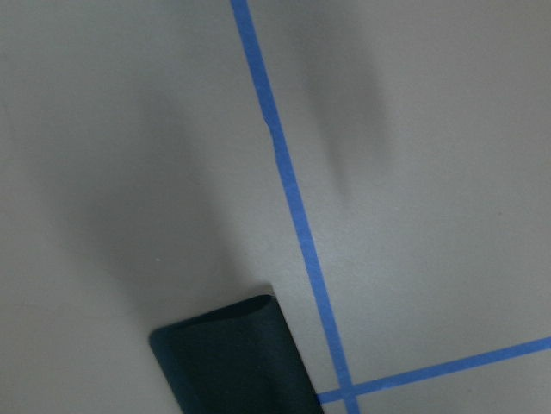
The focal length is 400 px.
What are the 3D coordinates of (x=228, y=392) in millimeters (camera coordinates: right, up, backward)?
(-35, -139, -295)

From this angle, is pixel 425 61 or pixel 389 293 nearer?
pixel 425 61

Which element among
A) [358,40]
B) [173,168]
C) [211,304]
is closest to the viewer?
[358,40]

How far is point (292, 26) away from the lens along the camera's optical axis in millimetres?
249

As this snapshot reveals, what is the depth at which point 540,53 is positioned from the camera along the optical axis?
249 millimetres

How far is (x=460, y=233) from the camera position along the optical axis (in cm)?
27.8

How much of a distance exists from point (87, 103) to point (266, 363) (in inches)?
8.44

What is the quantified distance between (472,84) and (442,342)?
186mm

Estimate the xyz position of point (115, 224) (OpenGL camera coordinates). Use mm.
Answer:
(-113, -14, -281)

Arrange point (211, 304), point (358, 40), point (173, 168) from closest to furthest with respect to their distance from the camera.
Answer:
point (358, 40) → point (173, 168) → point (211, 304)

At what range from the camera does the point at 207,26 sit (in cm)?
25.0

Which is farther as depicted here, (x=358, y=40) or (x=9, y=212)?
(x=9, y=212)

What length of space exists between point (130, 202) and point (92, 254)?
0.049m

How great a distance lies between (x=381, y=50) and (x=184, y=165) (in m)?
0.148

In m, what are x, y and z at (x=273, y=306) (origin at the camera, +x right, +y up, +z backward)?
(-0.002, -0.071, -0.278)

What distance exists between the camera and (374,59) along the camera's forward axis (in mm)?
252

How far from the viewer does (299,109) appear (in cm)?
26.0

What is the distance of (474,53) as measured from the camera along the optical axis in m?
0.250

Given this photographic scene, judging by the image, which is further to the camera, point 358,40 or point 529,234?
point 529,234

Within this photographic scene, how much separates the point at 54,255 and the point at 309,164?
0.639ft

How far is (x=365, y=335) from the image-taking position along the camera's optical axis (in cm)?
29.8

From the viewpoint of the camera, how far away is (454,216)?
27.5 centimetres

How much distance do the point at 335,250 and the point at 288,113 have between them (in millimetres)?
101
